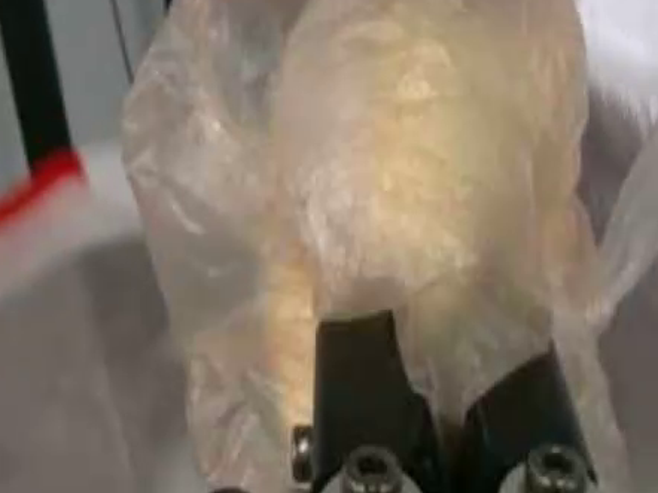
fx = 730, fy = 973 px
Comparing point (81, 262) and point (392, 401), the more distant object is point (81, 262).
Point (439, 145) appears at a camera distance of 12.0 cm.
Measured in 3D, the distance from point (392, 401) to point (45, 341) is 21.3 cm.
Of point (198, 225) and point (45, 341), the shallower in depth is point (198, 225).
The camera is separated from point (298, 319) by 13.6 cm.
Measured point to point, point (81, 262) and point (298, 319) are 17.2 cm apart.
